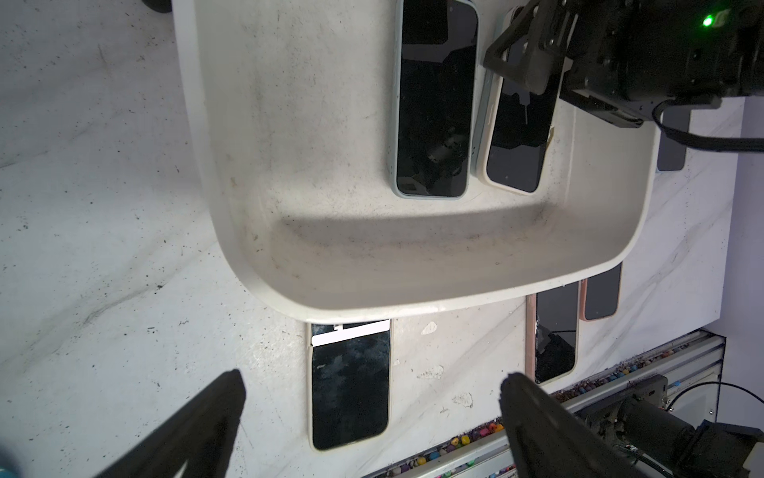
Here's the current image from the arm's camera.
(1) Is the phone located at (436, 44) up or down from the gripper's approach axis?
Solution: up
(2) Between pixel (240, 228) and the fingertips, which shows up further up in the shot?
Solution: pixel (240, 228)
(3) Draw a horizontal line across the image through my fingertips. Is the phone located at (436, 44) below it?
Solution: no
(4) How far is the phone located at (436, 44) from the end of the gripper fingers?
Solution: 245 mm
